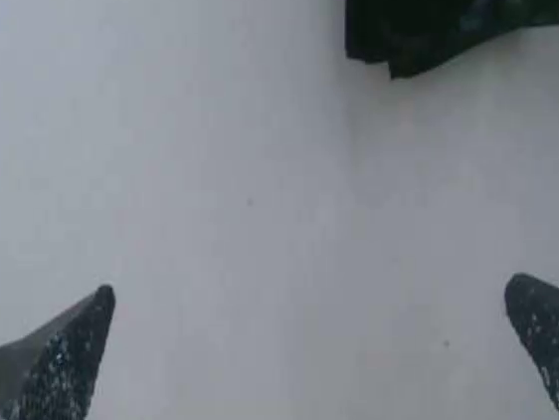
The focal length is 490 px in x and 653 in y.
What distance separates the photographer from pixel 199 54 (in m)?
0.447

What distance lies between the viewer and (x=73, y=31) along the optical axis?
0.427 metres

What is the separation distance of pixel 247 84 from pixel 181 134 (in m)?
0.072

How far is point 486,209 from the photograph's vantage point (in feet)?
1.687

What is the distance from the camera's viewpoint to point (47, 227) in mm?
472

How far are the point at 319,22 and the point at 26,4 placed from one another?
0.256 m

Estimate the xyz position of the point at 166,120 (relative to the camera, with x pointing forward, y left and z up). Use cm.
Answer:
(46.0, 10.7, 6.2)

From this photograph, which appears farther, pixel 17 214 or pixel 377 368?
pixel 377 368

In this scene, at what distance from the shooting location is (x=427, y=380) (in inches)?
21.66

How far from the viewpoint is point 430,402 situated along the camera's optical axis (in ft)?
1.827

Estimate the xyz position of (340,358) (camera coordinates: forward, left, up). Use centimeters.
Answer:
(53.5, -6.8, -12.4)

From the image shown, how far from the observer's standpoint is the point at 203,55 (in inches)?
17.65

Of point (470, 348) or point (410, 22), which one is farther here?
point (470, 348)

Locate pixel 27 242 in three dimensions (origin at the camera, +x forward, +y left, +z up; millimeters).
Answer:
(473, 250, -24)

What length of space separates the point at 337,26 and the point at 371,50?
0.047 m

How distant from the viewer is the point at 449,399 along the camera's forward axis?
558 millimetres

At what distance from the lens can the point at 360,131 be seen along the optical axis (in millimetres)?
485

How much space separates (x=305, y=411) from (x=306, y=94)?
0.265 meters

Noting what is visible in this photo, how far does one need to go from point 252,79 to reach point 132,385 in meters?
0.277

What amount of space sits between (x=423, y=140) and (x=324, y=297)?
15.7cm
